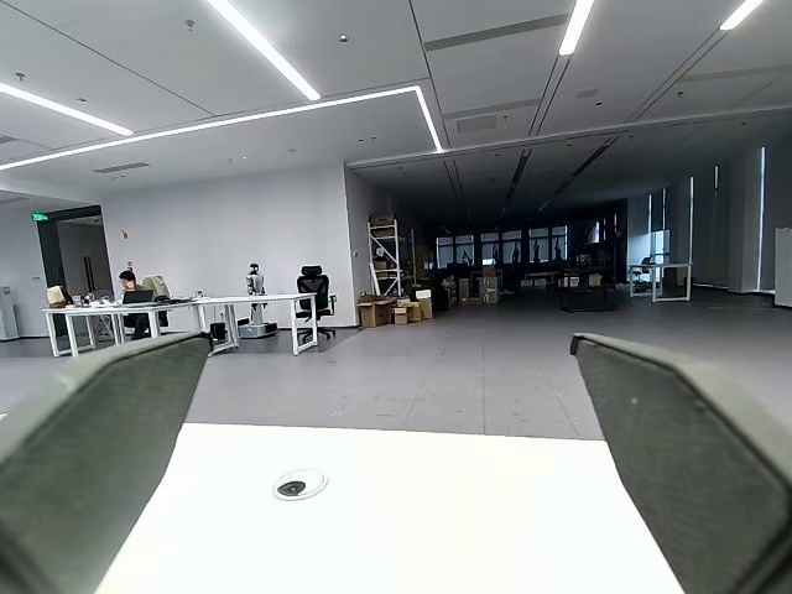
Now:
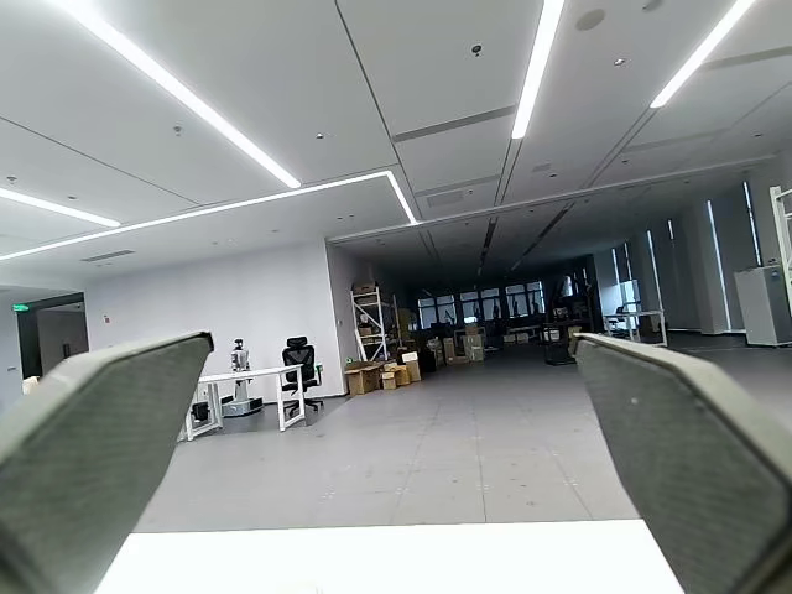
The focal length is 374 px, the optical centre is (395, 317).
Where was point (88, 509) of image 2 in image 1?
on the gripper
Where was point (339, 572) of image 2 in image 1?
[345, 465]
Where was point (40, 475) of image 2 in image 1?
on the gripper
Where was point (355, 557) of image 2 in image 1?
[361, 454]
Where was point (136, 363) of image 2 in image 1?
on the gripper
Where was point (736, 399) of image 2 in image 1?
on the gripper
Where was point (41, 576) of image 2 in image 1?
on the gripper
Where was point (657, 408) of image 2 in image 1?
on the gripper
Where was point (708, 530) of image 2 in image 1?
on the gripper
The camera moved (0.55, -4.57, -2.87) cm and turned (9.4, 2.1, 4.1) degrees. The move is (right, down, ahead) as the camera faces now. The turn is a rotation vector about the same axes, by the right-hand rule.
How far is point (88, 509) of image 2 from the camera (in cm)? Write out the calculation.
In image 1: it moves with the camera, so can't triangulate
Depth by eye ≈ 6.3 cm
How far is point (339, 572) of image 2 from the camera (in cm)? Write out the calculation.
In image 1: (345, 465)
Lens distortion: small
With the camera's turn undone = (345, 465) rotated by (-9.4, -2.1, -4.1) degrees = (340, 547)
Parallax in y = 547 - 572 = -25 px
Pixels from centre = 547 - 317 = 230 px
Depth = (focal length * move down - pixels from centre * move ahead) / parallax = (374 * (-4.57) - 230 * (-2.87)) / (-25) = (-1709.18 - (-660.1)) / (-25) = -1049.08 / (-25) = 42.0 cm
